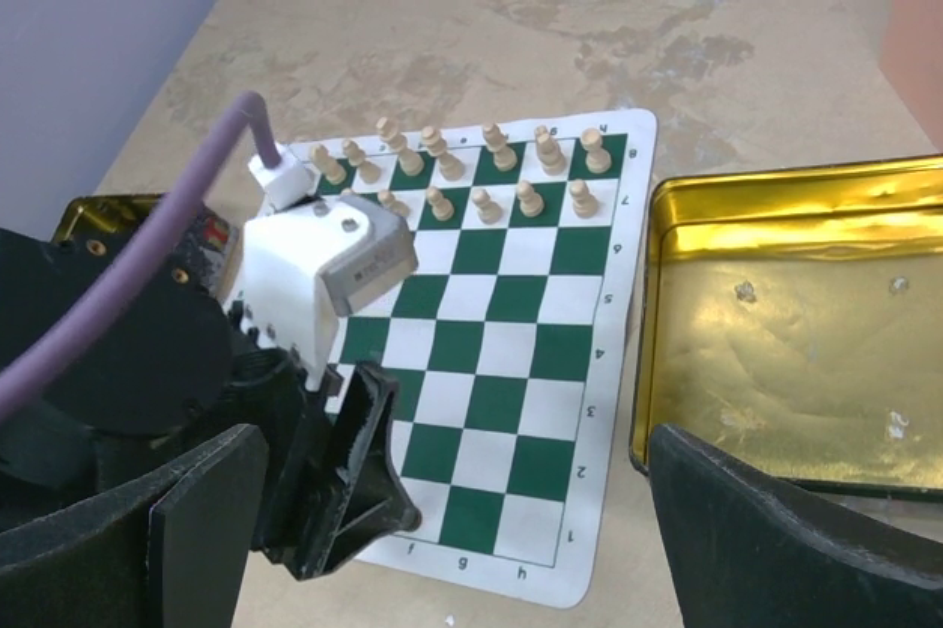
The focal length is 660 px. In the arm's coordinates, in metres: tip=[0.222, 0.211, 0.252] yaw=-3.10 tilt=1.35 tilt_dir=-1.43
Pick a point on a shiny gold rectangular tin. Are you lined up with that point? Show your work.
Shiny gold rectangular tin: pixel (845, 338)
Where the gripper would land, going straight down: (641, 571)
Gap right in the image ≈ 0.123 m
Gap up in the image ≈ 0.113 m
Image right, in the arm's axes = (cos(yaw), sin(yaw)) = (cos(-3.10), sin(-3.10)) = (-0.999, -0.042)
Image up, in the arm's axes = (-sin(yaw), cos(yaw)) = (0.042, -0.999)
Move = gap right × image right + gap up × image up = 0.123 × (-0.999, -0.042) + 0.113 × (0.042, -0.999) = (-0.118, -0.118) m
Goal = tip + move = (0.222, 0.211) + (-0.118, -0.118) = (0.104, 0.093) m
Distance to move = √((-0.118)² + (-0.118)²) = 0.167 m
Lined up (within 0.02 m)? 0.167 ≥ 0.02, so no
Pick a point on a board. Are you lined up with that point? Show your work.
Board: pixel (495, 334)
Where the gripper would land, going straight down: (641, 571)
Gap right in the image ≈ -0.077 m
Gap up in the image ≈ 0.155 m
Image right, in the arm's axes = (cos(yaw), sin(yaw)) = (cos(-3.10), sin(-3.10)) = (-0.999, -0.042)
Image up, in the arm's axes = (-sin(yaw), cos(yaw)) = (0.042, -0.999)
Move = gap right × image right + gap up × image up = -0.077 × (-0.999, -0.042) + 0.155 × (0.042, -0.999) = (0.083, -0.152) m
Goal = tip + move = (0.222, 0.211) + (0.083, -0.152) = (0.305, 0.059) m
Distance to move = √(0.083² + (-0.152)²) = 0.173 m
Lined up (within 0.02 m)? 0.173 ≥ 0.02, so no
